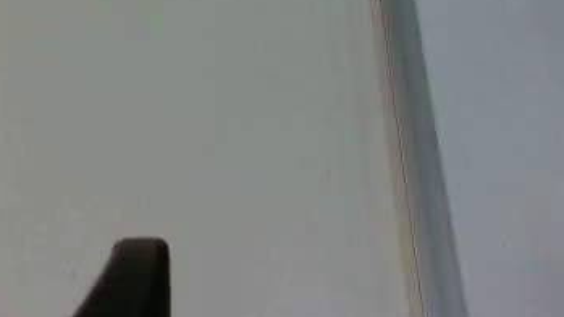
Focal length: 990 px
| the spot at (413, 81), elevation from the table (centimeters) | 0.0 |
